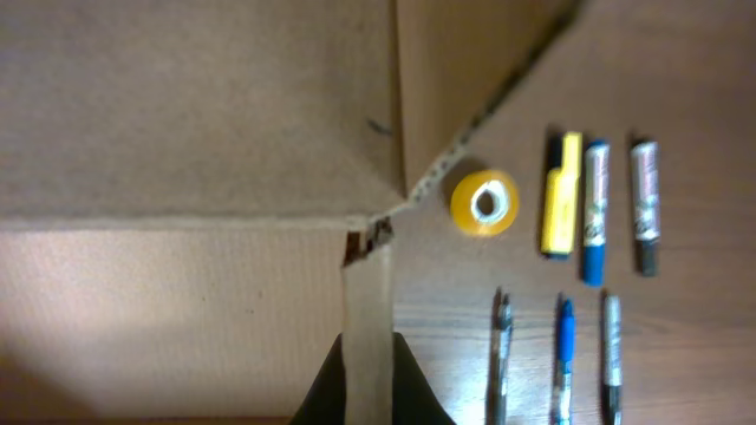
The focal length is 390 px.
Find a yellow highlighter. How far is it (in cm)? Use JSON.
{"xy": [565, 148], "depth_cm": 34.8}
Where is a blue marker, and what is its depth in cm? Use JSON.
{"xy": [597, 152], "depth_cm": 36.1}
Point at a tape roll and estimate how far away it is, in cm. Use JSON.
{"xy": [484, 207], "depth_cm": 33.7}
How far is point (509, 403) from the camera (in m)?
0.347
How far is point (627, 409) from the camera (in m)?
0.384
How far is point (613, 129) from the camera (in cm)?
38.4
